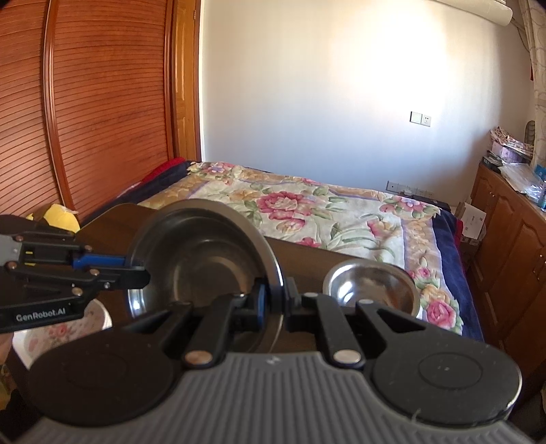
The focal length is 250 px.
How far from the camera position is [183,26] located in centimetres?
161.2

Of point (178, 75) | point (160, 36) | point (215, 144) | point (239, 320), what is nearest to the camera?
point (239, 320)

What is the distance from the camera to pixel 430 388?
0.129ft

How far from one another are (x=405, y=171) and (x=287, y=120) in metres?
1.079

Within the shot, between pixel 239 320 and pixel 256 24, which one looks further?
pixel 256 24

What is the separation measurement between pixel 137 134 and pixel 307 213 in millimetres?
931

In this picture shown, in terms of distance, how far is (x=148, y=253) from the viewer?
0.166m

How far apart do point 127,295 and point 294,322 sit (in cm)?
13.2

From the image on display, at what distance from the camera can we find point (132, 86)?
0.942 m

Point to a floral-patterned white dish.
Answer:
(65, 328)

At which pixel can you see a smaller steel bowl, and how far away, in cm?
(372,285), 32.9 cm

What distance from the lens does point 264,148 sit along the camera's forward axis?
2.209 metres

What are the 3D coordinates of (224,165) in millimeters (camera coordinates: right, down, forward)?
(-320, -370, 1530)

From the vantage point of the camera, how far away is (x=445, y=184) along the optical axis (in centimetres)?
173.9

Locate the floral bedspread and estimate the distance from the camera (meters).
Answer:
(307, 212), 1.131 meters

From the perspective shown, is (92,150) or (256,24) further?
(256,24)

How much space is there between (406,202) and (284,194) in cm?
65.2

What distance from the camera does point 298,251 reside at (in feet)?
1.431

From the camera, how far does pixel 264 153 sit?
2.232 metres

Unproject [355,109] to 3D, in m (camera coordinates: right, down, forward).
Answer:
(0.630, -0.902, 1.770)
